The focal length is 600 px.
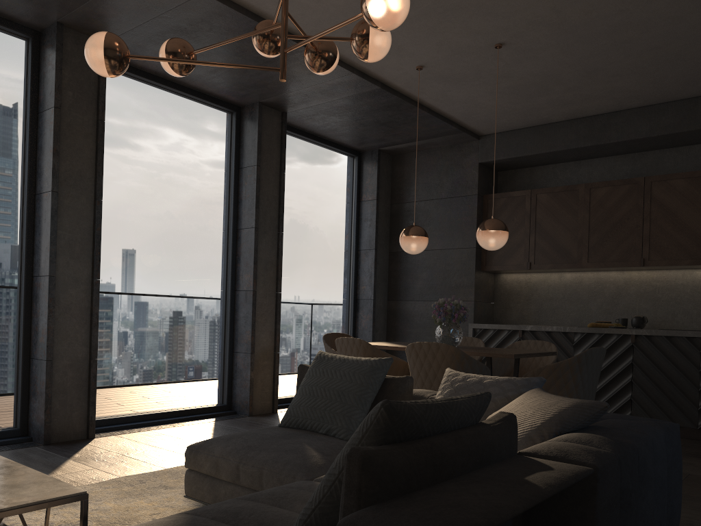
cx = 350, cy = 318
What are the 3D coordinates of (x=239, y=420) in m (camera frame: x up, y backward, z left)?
(-0.94, -5.56, 1.02)

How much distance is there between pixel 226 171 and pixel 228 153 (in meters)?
0.18

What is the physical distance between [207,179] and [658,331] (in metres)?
4.39

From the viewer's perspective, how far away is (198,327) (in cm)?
565

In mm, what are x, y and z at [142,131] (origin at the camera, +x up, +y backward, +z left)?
(1595, -5150, 1776)

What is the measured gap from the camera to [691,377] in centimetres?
533

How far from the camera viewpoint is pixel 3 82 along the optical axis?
169 inches

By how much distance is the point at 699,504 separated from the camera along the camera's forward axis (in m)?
3.36

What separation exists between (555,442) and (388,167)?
19.6 ft

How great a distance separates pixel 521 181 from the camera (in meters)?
6.96

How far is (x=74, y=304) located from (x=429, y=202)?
4.22m

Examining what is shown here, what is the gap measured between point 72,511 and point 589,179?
5828 mm

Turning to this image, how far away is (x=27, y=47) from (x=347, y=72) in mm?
2412

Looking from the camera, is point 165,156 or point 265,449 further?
point 165,156

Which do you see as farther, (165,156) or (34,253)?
(165,156)

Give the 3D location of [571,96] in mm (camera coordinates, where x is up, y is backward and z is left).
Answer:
(2023, -5506, -2017)

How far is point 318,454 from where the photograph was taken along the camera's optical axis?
2.68 metres

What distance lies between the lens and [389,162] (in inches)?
294

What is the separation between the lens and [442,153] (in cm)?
707

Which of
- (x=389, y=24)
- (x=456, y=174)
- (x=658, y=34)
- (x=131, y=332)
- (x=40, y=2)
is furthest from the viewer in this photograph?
(x=456, y=174)

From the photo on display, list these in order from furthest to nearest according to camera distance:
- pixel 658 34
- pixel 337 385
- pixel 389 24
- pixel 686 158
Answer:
pixel 686 158 → pixel 658 34 → pixel 337 385 → pixel 389 24

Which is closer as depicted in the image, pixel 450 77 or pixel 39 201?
pixel 39 201

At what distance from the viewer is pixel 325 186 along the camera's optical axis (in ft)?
22.9
